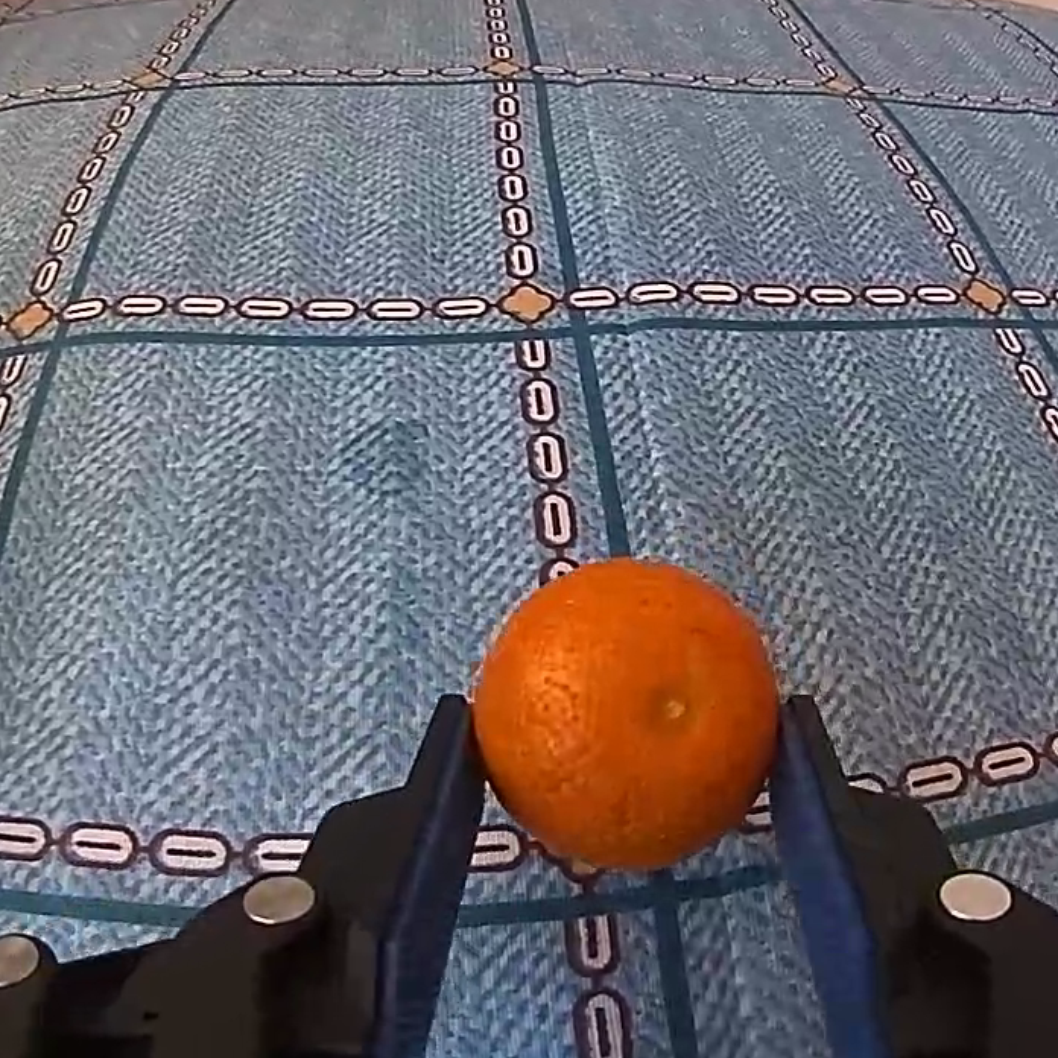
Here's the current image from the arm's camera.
Looking at the picture, what's the actual width of the orange, in millimetres? 38 mm
Please report the distance between the lens and the blue checked bedspread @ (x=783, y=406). Answer in millimetres. 212 mm
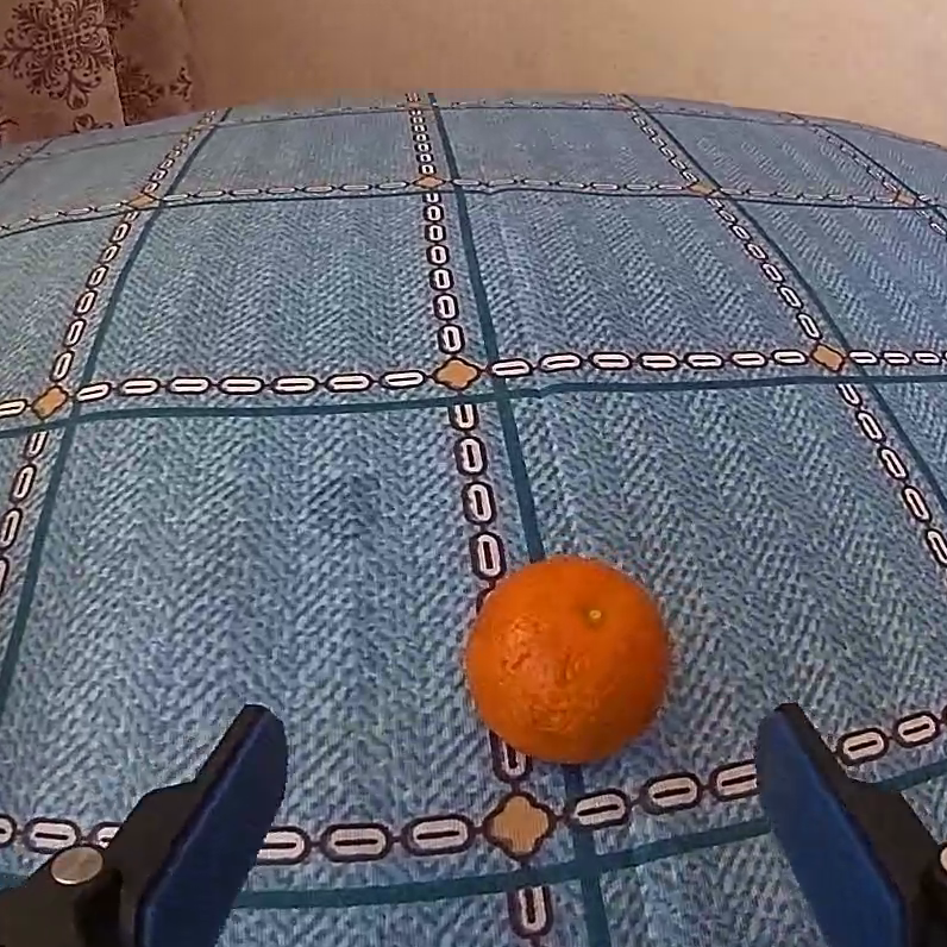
Please report the distance between the lens and the orange. Answer in millimetres. 125 mm
